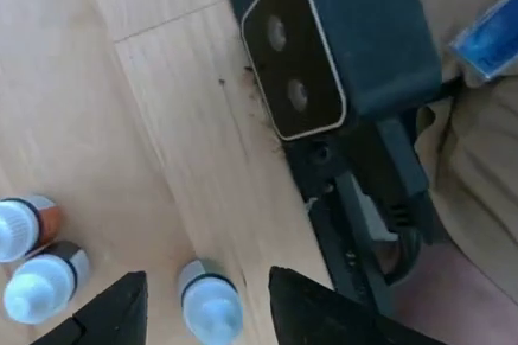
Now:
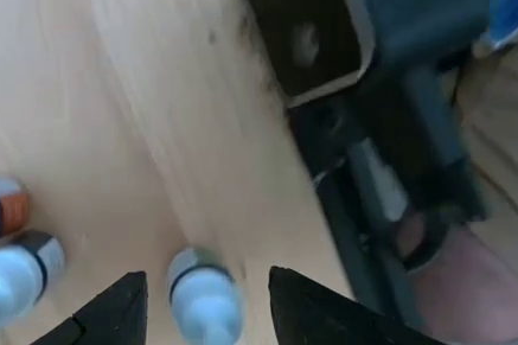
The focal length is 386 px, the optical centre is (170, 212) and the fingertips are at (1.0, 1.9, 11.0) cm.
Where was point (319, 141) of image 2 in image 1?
[311, 170]
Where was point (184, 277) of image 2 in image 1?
[193, 284]
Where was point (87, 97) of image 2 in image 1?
[112, 128]
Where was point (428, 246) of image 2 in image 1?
[403, 263]
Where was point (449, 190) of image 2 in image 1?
[416, 216]
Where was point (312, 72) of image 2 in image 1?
[301, 119]
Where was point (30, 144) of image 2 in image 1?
[63, 166]
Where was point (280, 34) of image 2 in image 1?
[277, 85]
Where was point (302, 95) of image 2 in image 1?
[294, 136]
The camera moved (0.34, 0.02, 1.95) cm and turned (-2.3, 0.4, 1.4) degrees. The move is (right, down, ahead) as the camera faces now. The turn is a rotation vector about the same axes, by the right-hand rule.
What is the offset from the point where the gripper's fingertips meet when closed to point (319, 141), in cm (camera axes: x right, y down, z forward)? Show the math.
Same point in image 1: (311, 170)
Lens distortion: small
Without the rotation = (311, 170) rotated by (2.3, -0.4, -1.4) degrees = (307, 151)
Shift in x = 307 - 319 = -12 px
Pixels from centre = 307 - 170 = 137 px
Depth = (focal length * move right - pixels from centre * move ahead) / shift = (386 * 0.34 - 137 * 1.95) / (-12) = (131.24 - 267.15) / (-12) = -135.91 / (-12) = 11.3 cm
Right of the camera = (x - centre x) * depth / focal length = (319 - 170) * 11.3 / 386 = 4.4 cm
Down from the camera = (y - centre y) * depth / focal length = (141 - 212) * 11.3 / 386 = -2.1 cm
Offset = (right, down, depth) - fingertips = (4.4, -2.1, 11.3) - (1.0, 1.9, 11.0) = (3.4, -4.0, 0.3) cm
Is that point where the fingertips would close? no
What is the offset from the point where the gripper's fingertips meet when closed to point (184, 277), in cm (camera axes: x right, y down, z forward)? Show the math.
Same point in image 1: (193, 284)
Lens distortion: small, but the shift is too small to rely on once the turn is undone
Estimated depth ≈ 9.9 cm
Right of the camera = (x - centre x) * depth / focal length = (184 - 170) * 9.9 / 386 = 0.4 cm
Down from the camera = (y - centre y) * depth / focal length = (277 - 212) * 9.9 / 386 = 1.7 cm
Offset = (right, down, depth) - fingertips = (0.4, 1.7, 9.9) - (1.0, 1.9, 11.0) = (-0.6, -0.2, -1.1) cm
Is that point where the fingertips would close? yes
